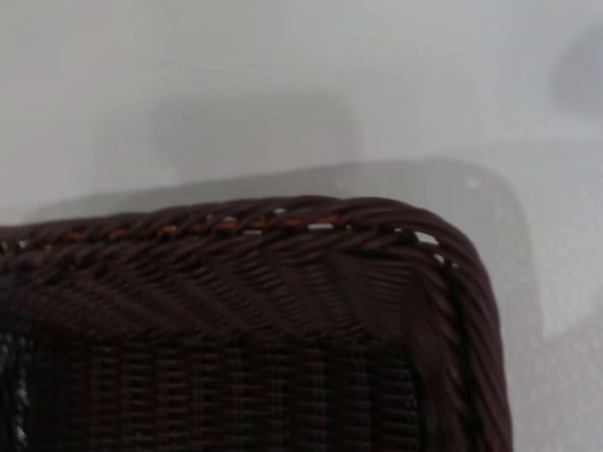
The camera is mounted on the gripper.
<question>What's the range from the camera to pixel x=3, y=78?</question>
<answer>38.5 centimeters.</answer>
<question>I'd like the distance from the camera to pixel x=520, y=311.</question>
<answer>26.1 centimeters.</answer>
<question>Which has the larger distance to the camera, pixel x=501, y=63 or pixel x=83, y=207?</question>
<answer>Pixel x=83, y=207.</answer>
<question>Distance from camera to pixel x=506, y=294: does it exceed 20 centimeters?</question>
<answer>Yes.</answer>
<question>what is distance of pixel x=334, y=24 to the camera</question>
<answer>31.0 centimeters.</answer>
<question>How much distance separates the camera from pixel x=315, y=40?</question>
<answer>31.2 centimeters.</answer>
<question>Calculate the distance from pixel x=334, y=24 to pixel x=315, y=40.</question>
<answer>1.3 centimeters.</answer>
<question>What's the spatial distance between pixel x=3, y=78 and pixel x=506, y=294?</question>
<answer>34.5 centimeters.</answer>
